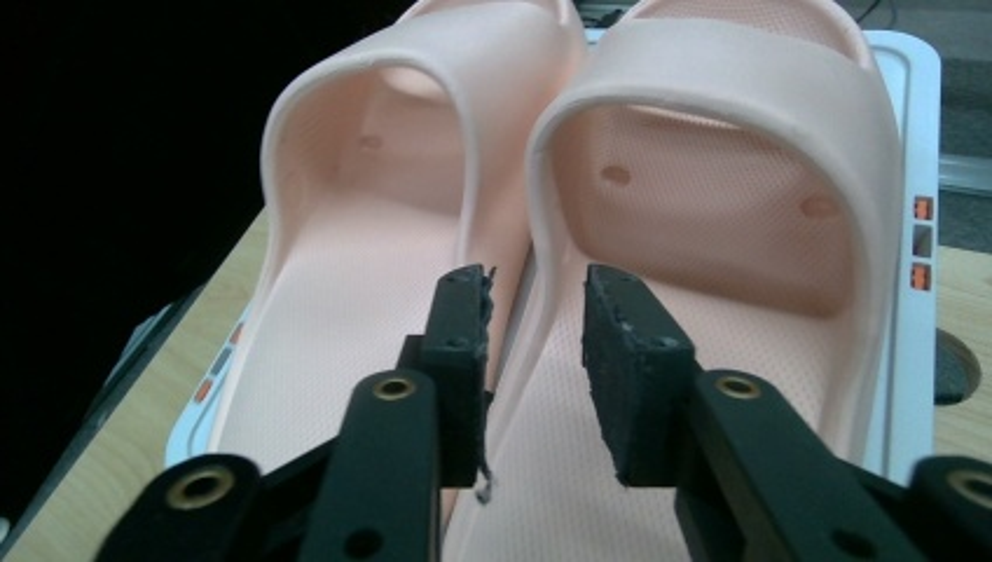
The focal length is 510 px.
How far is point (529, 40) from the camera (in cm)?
18.5
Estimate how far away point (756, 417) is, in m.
0.067
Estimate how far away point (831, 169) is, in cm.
10.7
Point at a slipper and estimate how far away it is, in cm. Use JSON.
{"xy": [398, 127], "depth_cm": 22.8}
